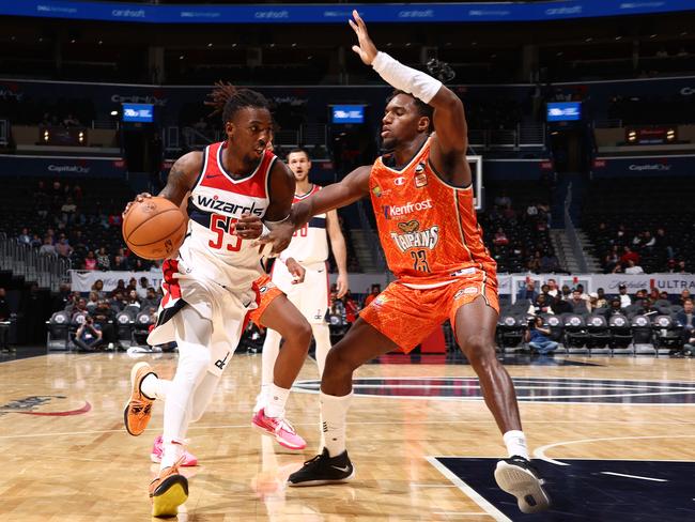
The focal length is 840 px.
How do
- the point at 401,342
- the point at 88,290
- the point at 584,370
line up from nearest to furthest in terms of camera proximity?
the point at 401,342, the point at 584,370, the point at 88,290

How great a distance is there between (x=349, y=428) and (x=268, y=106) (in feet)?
9.92

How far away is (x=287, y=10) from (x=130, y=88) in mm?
6667

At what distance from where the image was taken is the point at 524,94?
31.9 meters

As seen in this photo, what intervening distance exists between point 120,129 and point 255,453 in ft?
86.9

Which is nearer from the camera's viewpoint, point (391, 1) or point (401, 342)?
point (401, 342)

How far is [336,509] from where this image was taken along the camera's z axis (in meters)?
4.18

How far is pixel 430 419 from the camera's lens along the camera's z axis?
7.55 meters

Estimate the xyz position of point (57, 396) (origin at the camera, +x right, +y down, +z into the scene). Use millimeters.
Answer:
(-3164, 1474, 9180)

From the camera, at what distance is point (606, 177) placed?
30.5m

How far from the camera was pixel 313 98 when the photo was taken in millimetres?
32406

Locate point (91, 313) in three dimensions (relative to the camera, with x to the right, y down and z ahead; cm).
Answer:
(-546, 113, 1797)

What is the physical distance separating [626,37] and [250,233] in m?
30.9

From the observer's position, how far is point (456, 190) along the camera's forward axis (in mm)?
4473

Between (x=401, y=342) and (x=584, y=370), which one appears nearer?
(x=401, y=342)

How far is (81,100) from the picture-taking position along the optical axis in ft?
102

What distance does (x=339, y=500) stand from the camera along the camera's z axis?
4.42 m

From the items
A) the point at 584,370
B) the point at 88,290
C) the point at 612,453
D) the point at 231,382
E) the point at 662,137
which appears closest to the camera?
the point at 612,453

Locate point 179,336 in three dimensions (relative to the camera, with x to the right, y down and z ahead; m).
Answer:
(-0.91, 0.41, 4.53)

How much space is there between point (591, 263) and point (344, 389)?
897 inches

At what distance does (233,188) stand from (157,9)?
27.6 metres

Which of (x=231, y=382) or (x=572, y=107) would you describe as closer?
(x=231, y=382)

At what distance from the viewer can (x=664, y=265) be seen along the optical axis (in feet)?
81.8
